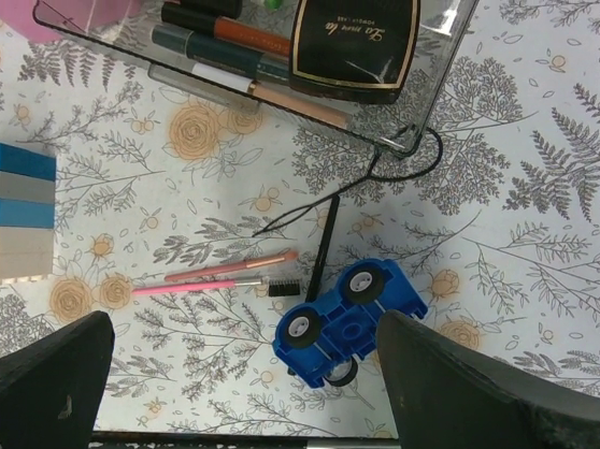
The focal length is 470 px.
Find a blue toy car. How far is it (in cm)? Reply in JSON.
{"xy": [326, 330], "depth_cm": 30.0}
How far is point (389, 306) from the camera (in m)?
0.30
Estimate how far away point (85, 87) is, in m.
0.37
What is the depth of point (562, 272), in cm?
30.3
